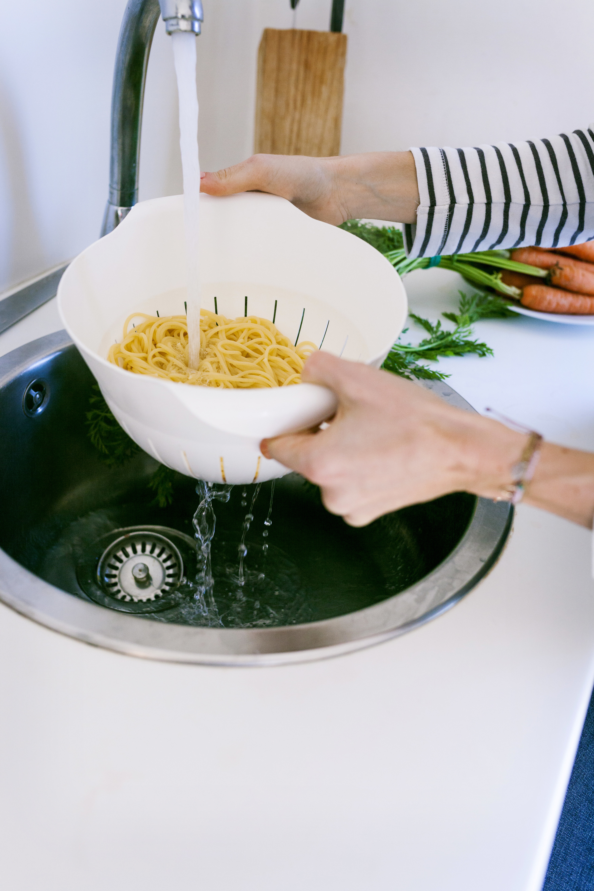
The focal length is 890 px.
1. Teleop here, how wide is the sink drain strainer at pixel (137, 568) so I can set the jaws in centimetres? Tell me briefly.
Approximately 11.3 cm.
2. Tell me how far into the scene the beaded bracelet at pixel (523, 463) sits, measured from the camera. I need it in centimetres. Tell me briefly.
It's 59.0 cm away.
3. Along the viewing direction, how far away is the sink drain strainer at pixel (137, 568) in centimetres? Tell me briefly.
I'd estimate 82.4 cm.
